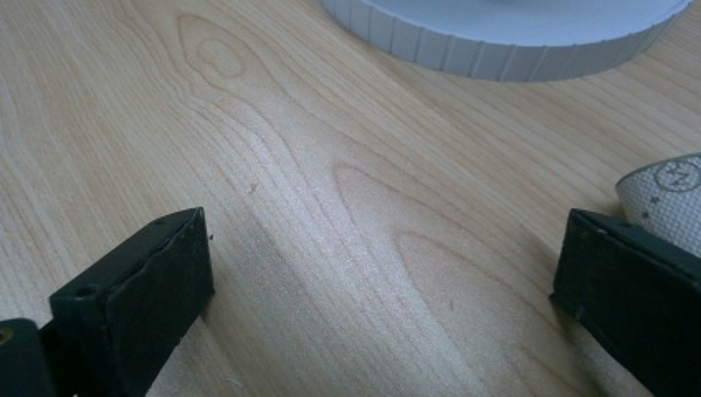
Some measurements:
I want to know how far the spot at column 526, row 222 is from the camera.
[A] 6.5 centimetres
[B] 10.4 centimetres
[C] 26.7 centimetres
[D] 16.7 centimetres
[B]
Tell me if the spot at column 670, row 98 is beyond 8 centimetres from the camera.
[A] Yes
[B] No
[A]
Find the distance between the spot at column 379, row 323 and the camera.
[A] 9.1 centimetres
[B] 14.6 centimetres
[A]
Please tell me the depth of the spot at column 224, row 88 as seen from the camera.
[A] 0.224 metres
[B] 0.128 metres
[B]
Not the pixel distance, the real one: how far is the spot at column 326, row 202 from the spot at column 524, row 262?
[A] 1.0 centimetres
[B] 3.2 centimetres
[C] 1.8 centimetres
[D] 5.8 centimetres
[D]
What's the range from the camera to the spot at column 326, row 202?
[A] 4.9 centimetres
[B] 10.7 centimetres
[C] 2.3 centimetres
[B]
